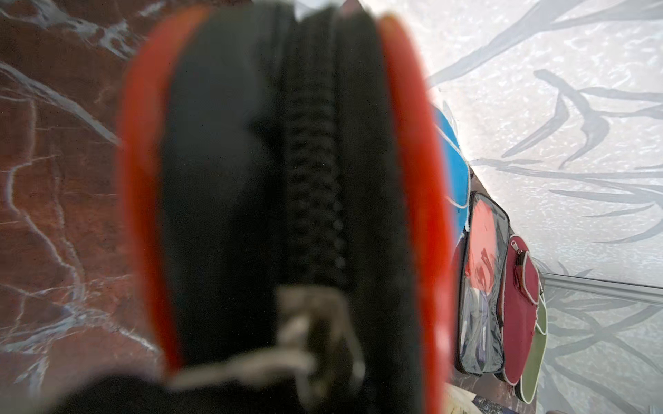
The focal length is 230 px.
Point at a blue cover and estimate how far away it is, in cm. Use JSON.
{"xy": [457, 164], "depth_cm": 33.2}
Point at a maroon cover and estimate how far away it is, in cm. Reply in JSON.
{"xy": [519, 296], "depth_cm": 47.5}
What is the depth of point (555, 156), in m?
0.410
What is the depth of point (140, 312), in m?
0.149
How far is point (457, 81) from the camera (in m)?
0.362
